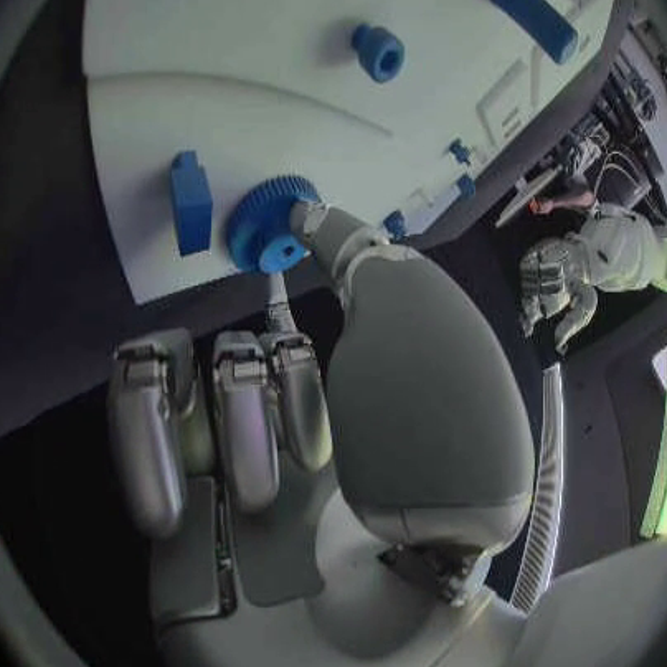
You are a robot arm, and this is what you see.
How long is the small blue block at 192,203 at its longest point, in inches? 1.2 in
